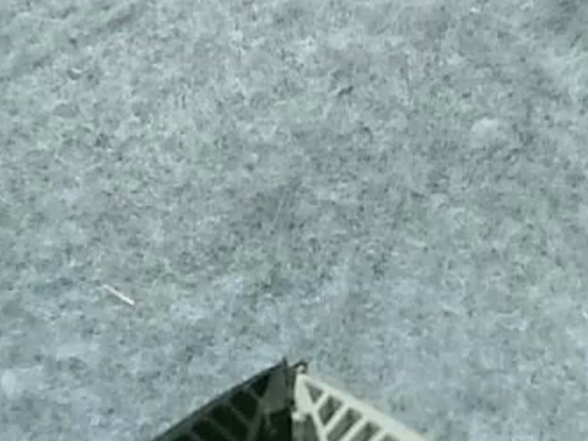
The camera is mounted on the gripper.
**Judging from the image, how far is the grey carpet located at (220,103) from point (558,222)? (Unit: inches)**
The 3D distance between the grey carpet located at (220,103) and point (558,222) comes to 2.5 inches.

**distance from camera to the grey carpet located at (220,103)? (Unit: inches)**
Seen from the camera, the grey carpet located at (220,103) lies at a depth of 5.8 inches.

**From where this photo was taken, how far away is point (208,108)? (Unit: inches)**
Looking through the camera, point (208,108) is about 5.8 inches away.

**Camera distance of point (542,388)? (Unit: inches)**
The camera sees point (542,388) at a depth of 5.2 inches.

**Now find how far point (372,298) is from point (542,388). (Unit: inches)**
The estimated distance from point (372,298) to point (542,388) is 1.3 inches.

